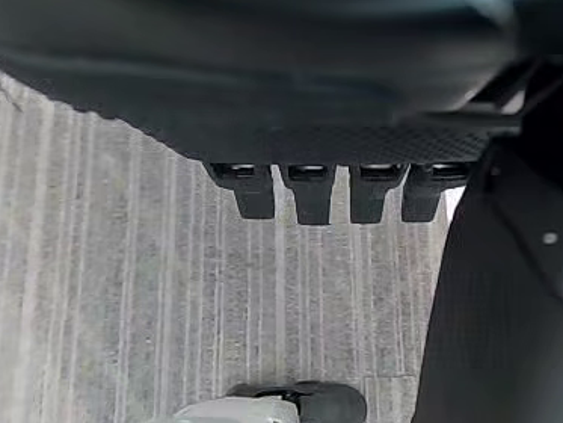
Depth to the spot at (219, 148), please. In millimetres, please. -> ~86 mm
Say the depth of the spot at (279, 390). In millimetres, please. -> ~601 mm
Compute the norm of the vector from the spot at (119, 162) to the spot at (58, 180). In millimetres, please. -> ~83 mm
